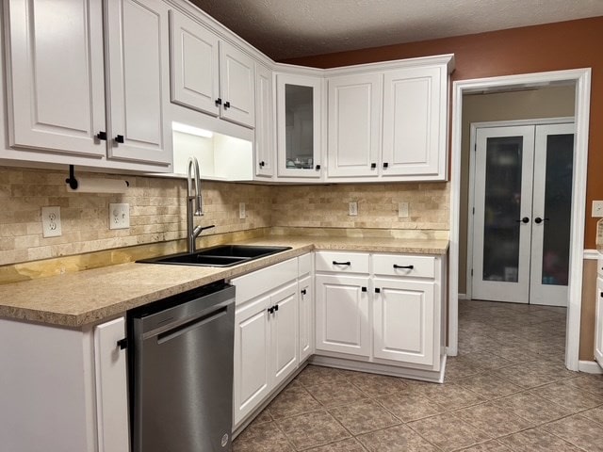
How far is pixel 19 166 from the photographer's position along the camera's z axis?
1.59 meters

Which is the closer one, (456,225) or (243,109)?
(243,109)

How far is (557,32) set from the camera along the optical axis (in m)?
2.91

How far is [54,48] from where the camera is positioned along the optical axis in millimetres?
1392

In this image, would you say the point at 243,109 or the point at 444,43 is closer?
the point at 243,109

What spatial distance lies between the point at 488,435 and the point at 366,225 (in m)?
1.70

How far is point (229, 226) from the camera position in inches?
119

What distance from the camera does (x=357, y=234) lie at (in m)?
3.42

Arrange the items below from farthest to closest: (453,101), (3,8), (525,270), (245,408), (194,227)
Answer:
1. (525,270)
2. (453,101)
3. (194,227)
4. (245,408)
5. (3,8)

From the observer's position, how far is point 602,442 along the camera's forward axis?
6.86ft

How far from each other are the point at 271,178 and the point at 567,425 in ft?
7.53

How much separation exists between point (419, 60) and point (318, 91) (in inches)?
29.4

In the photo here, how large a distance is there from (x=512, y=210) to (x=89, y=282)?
452cm

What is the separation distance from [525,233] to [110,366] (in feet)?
15.3

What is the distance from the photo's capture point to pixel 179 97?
1989 mm

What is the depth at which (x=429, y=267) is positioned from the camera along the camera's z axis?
2635mm

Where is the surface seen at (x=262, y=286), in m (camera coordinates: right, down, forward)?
(-0.21, 0.32, 2.21)

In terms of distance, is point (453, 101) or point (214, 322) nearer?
point (214, 322)

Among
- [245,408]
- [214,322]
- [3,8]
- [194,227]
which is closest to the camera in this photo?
[3,8]

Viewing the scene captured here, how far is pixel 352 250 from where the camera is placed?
9.21ft

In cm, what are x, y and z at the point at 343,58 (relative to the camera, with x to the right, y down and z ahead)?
(34, -137, 343)

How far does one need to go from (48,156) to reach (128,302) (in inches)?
22.5

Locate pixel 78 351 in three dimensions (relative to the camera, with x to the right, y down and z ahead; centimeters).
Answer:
(-63, 35, 119)
